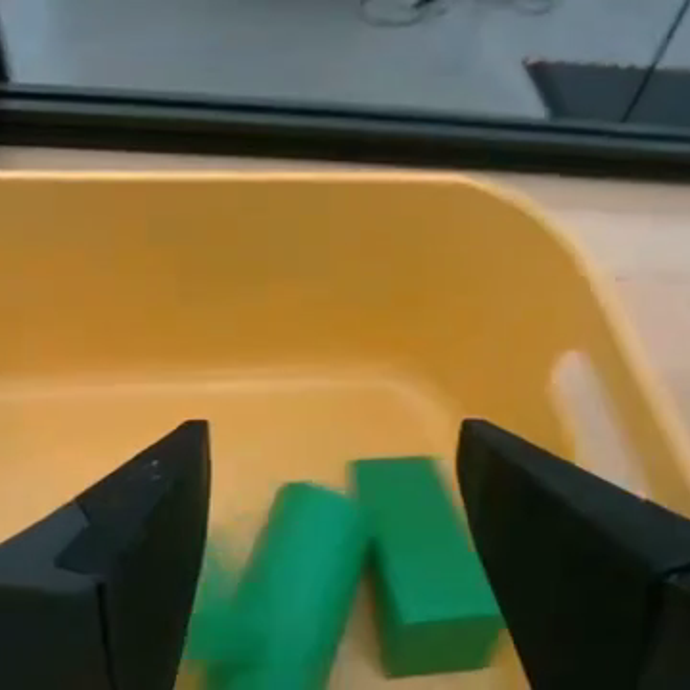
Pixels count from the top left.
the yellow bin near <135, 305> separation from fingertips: 10.4 centimeters
